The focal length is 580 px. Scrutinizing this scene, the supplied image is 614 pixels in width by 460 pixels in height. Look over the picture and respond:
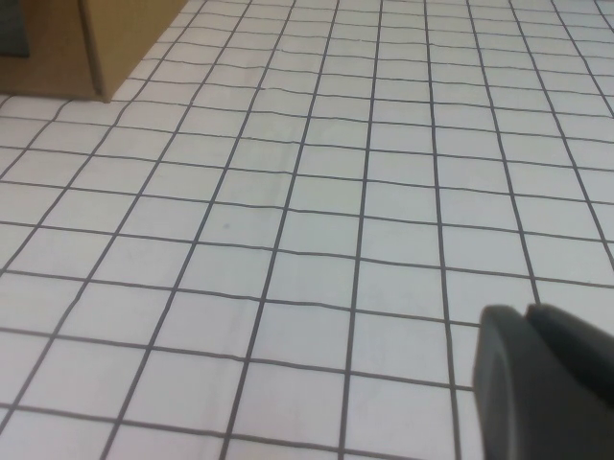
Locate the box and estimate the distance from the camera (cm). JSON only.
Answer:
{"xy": [115, 38], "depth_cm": 43.7}

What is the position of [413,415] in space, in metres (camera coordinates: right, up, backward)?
(0.047, -0.074, -0.240)

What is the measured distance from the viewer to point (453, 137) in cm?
40.6

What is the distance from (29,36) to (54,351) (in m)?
0.249

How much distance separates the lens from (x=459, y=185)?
36.3 centimetres

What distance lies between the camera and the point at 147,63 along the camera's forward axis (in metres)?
0.485

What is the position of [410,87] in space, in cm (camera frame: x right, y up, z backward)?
(8.8, 11.8, -46.2)

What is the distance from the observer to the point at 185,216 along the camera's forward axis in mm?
336

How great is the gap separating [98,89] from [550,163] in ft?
1.053

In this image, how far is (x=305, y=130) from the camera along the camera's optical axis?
0.410 meters

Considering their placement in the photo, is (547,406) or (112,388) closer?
(547,406)

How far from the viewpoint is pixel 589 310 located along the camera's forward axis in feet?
0.938

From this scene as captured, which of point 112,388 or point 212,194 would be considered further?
point 212,194

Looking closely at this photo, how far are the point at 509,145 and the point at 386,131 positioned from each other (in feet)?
0.276

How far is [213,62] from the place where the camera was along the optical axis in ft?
1.606

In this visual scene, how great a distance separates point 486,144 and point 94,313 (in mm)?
276

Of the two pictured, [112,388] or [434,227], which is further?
[434,227]

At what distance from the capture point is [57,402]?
0.243 m
